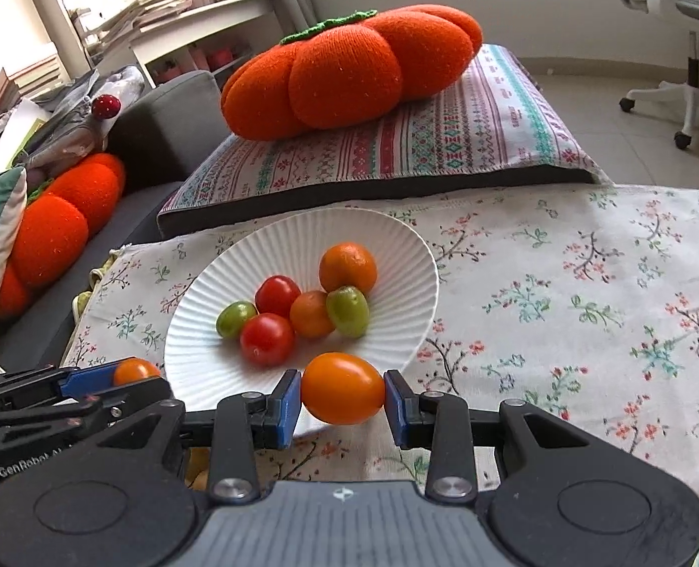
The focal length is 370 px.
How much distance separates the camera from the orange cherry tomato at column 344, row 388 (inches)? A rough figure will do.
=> 5 in
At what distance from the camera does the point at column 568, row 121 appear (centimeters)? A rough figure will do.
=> 109 cm
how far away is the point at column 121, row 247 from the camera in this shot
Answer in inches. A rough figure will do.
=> 18 in
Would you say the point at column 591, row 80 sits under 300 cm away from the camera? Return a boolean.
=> True
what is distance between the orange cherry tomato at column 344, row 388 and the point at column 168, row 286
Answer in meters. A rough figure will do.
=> 0.34 m
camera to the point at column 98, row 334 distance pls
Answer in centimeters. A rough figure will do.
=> 37 cm
